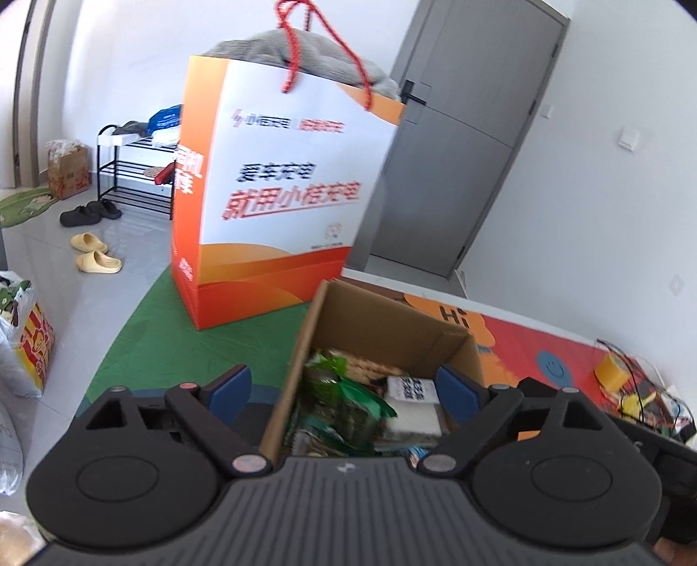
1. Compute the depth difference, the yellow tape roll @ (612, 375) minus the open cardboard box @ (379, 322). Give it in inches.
Seen from the camera, the yellow tape roll @ (612, 375) lies further off than the open cardboard box @ (379, 322) by about 6.3 inches.
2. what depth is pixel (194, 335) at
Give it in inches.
Measured from the camera, pixel (194, 335) is 12.5 inches away.
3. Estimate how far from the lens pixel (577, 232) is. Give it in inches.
Pixel (577, 232) appears at a camera distance of 43.1 inches.
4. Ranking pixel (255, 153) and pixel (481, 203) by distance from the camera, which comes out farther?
Comparing pixel (481, 203) and pixel (255, 153), the more distant object is pixel (481, 203).
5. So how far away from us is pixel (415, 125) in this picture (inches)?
The camera depth at pixel (415, 125) is 63.2 inches.
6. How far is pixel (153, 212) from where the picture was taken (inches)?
The z-distance from the camera to pixel (153, 212) is 69.8 inches.
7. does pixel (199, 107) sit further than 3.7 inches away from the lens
yes
